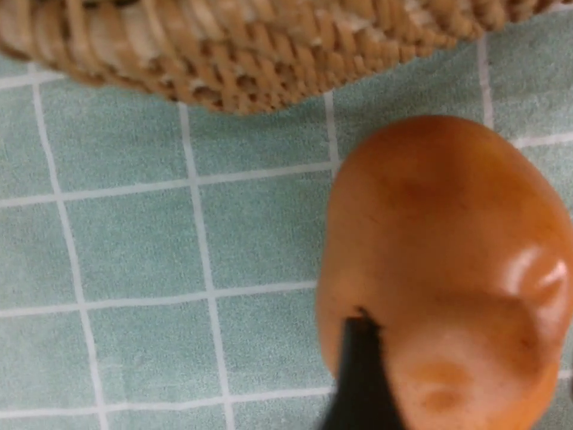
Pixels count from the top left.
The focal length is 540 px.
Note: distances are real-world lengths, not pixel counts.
What is the distance between the point at 467,43 and the point at 269,295, measured point to point?
10.2 centimetres
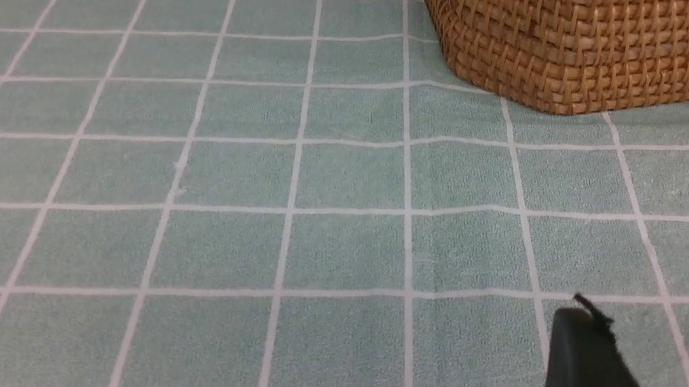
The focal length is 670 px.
What is the distance between the point at 596,376 and the point at 440,383, measured point to point?
13.7 centimetres
